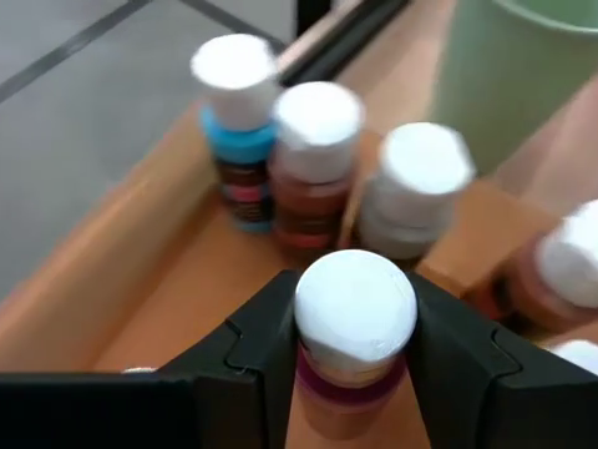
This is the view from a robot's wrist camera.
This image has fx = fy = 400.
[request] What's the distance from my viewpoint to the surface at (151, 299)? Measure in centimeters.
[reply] Approx. 19.8 cm
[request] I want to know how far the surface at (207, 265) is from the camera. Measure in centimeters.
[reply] Approx. 20.7 cm
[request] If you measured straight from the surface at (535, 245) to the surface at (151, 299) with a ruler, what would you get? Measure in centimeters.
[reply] Approx. 16.6 cm
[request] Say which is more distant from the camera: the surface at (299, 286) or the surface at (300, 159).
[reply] The surface at (300, 159)
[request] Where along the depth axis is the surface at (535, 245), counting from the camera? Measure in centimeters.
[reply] Approx. 12.4 cm
